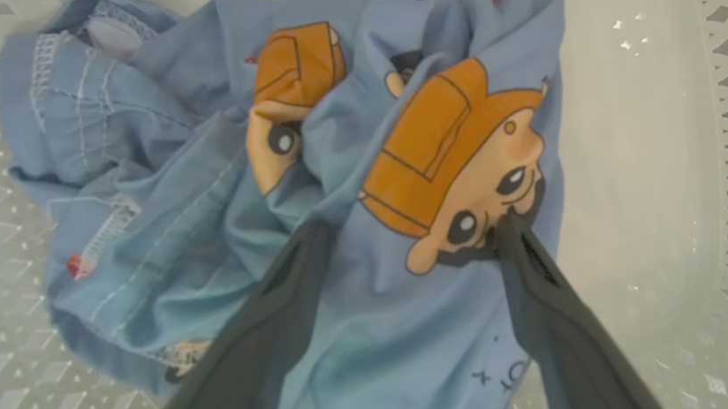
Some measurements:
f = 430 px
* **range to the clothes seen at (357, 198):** 0.090 metres
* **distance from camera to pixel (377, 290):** 0.095 metres
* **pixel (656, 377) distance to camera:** 0.148 metres
